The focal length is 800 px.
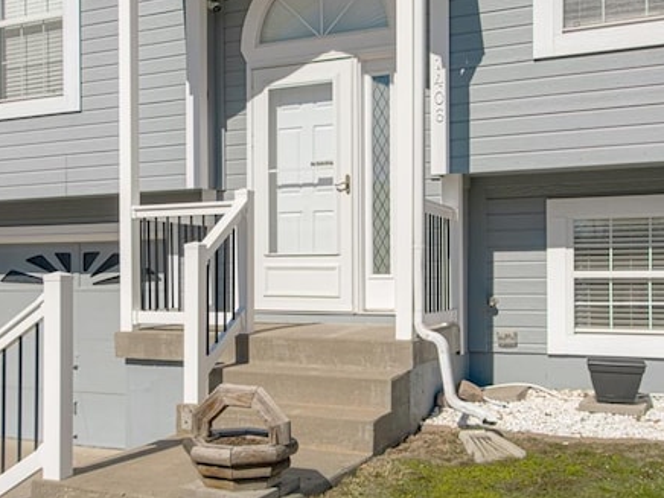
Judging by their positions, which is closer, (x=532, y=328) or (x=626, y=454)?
(x=626, y=454)

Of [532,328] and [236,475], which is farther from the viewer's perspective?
[532,328]

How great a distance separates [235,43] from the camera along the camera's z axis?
6.82 m

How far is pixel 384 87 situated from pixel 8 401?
5.17m

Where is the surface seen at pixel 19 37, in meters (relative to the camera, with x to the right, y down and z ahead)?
(-2.98, -2.02, 7.51)

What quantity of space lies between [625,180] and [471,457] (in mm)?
2586

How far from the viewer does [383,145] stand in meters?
6.36

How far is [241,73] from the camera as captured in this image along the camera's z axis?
6797 millimetres

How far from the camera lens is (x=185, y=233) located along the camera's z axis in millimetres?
6614

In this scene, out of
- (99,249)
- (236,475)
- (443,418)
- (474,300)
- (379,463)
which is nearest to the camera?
(236,475)

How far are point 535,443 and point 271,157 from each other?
320cm

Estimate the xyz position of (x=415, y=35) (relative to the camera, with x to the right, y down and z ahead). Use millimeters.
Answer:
(526, -1358, 5164)

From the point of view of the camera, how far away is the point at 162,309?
5.95 meters

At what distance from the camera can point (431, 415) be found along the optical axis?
528 cm

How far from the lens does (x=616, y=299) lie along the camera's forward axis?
5.89m

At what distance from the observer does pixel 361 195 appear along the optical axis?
6.33 meters

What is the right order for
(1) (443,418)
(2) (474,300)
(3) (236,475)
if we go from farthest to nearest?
(2) (474,300) → (1) (443,418) → (3) (236,475)

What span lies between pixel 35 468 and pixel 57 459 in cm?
19

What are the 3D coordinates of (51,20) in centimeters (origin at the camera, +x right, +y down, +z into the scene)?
(-261, -213, 736)

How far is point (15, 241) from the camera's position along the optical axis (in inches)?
323

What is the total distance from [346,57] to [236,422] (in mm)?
3146

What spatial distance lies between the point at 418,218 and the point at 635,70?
1848mm
